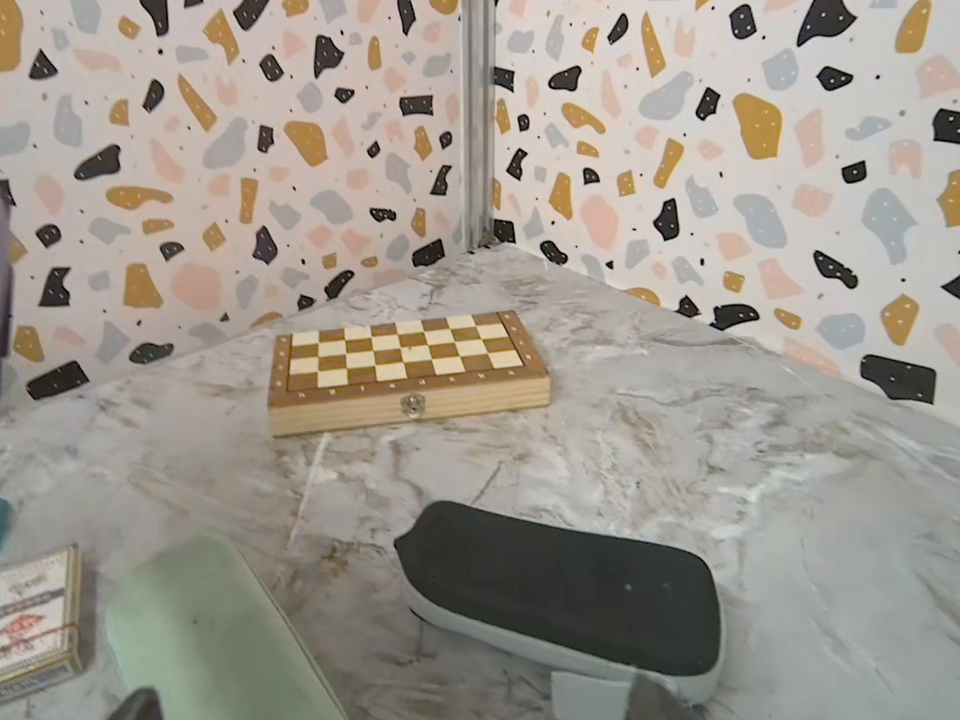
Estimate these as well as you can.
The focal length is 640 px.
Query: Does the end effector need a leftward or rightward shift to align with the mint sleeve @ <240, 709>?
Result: For the mint sleeve @ <240, 709>, it's left.
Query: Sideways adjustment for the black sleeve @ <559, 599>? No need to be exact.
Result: My estimate is 8 cm to the right.
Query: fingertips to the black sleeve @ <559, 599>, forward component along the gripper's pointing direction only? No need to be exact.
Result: 19 cm along the approach axis.
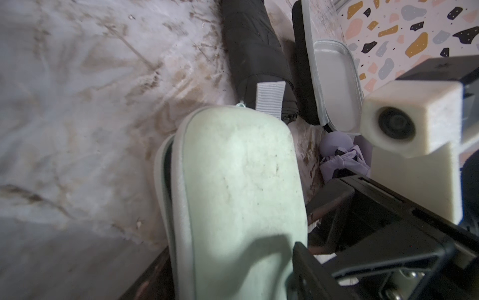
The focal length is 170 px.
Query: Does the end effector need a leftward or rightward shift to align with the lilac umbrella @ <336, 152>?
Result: For the lilac umbrella @ <336, 152>, it's right.
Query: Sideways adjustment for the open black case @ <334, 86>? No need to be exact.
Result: My estimate is 18 cm to the right.
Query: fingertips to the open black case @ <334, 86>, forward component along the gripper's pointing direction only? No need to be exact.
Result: 27 cm along the approach axis.
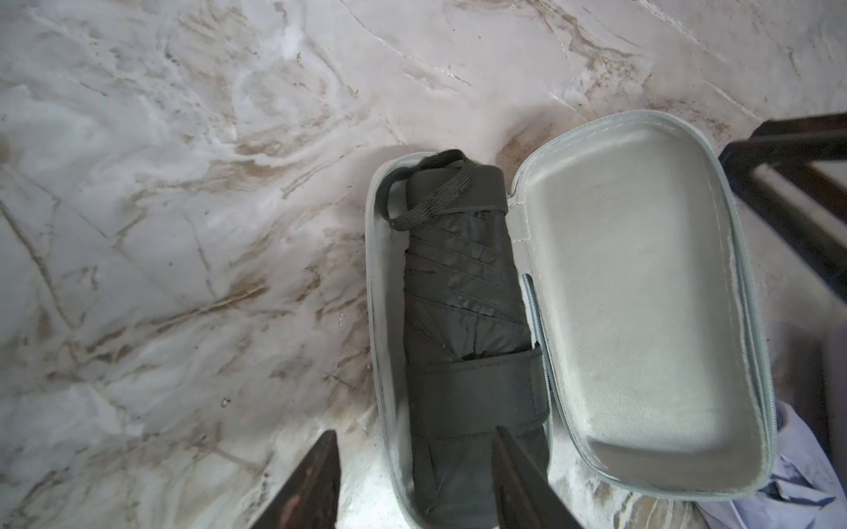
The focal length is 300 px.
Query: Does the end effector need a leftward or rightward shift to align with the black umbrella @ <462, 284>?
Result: For the black umbrella @ <462, 284>, it's right.
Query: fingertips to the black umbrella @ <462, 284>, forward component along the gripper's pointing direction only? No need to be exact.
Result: 6 cm along the approach axis.
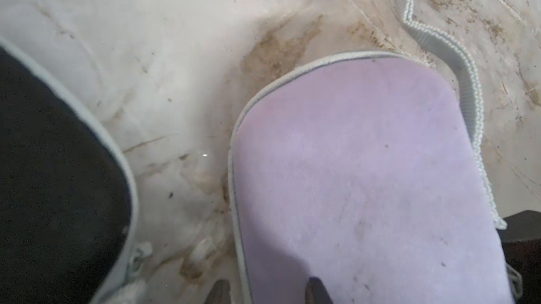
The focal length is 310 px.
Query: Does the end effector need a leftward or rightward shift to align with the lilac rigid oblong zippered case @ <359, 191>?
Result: For the lilac rigid oblong zippered case @ <359, 191>, it's right.
